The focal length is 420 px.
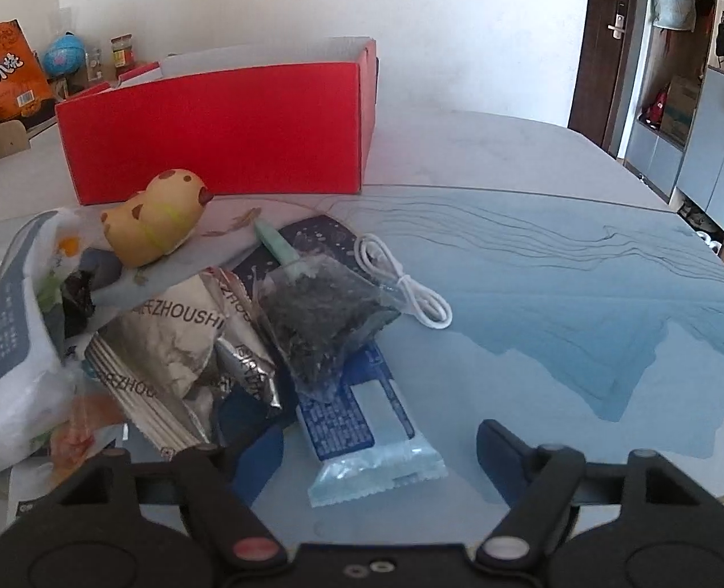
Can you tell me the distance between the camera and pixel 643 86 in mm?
2164

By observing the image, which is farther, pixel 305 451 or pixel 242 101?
pixel 242 101

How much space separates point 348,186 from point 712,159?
7.700 feet

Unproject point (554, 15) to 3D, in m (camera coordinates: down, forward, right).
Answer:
(-0.825, 0.946, 0.538)

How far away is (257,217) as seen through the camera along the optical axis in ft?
0.949

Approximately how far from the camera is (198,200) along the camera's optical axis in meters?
0.260

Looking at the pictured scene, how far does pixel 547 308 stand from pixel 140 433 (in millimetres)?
217

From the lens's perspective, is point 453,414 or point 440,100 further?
point 440,100

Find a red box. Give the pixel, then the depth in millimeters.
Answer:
(222, 138), 308 millimeters

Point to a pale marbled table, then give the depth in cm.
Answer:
(593, 292), 24.2 cm

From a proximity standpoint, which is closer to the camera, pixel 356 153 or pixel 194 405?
pixel 194 405

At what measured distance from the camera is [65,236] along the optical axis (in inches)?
6.26

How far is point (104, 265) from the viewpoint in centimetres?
26.8

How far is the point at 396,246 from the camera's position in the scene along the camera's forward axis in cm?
27.6

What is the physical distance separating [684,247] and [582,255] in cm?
13.0

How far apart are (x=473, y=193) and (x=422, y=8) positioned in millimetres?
960

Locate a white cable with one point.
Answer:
(410, 292)

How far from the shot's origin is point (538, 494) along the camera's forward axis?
0.068m

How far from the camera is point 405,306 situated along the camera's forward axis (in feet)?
0.748

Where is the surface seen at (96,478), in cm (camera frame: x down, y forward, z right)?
(3.8, 7.3, -5.9)
